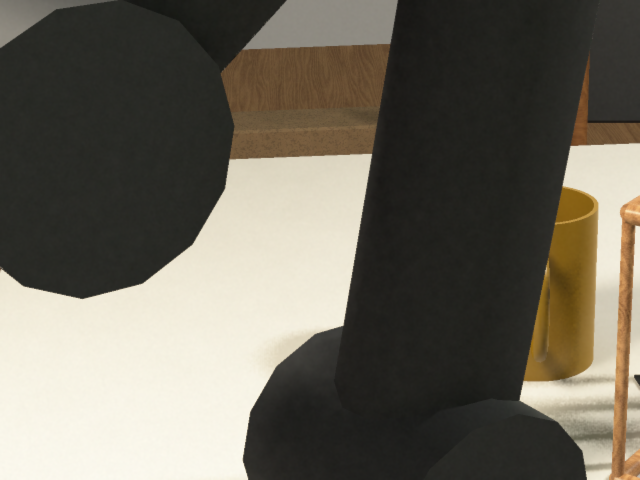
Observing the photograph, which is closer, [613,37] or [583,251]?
[583,251]

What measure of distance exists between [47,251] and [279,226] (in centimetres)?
87.8

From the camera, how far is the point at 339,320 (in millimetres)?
1097

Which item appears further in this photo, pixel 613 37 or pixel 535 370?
pixel 613 37

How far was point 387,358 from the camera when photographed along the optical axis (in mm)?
490

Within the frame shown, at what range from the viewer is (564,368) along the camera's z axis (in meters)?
0.991

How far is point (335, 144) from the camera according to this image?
7.537ft

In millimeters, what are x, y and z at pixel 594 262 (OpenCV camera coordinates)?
(184, 15, 985)

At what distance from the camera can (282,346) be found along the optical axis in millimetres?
1058

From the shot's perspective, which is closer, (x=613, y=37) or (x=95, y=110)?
(x=95, y=110)

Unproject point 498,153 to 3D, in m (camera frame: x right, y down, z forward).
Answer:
(0.057, -0.028, 0.468)

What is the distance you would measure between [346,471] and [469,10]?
0.518 ft

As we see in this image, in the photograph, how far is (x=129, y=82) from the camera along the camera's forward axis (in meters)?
0.411

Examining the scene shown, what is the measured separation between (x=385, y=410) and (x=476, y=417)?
3.2 centimetres

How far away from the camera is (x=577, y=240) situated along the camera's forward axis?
3.155 feet

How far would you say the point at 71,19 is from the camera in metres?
0.396

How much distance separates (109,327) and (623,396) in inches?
16.88

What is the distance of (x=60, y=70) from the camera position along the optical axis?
39.8cm

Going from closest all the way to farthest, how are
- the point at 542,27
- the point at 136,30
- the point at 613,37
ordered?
the point at 136,30, the point at 542,27, the point at 613,37

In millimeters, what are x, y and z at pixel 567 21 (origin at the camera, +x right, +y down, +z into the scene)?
(78, -69, 463)

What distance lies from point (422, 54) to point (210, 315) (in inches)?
26.14

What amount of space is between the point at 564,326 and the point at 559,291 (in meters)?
0.027

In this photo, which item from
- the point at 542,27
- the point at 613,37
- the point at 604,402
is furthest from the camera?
the point at 613,37
